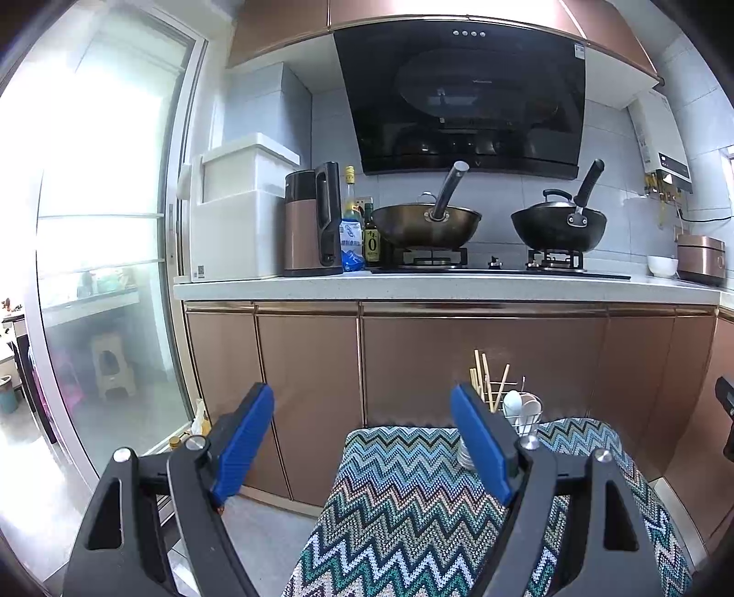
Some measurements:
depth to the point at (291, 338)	25 in.
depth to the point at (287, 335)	25 in.
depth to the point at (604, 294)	17 in.
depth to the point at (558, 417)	20 in.
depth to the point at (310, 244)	25 in.
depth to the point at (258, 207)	24 in.
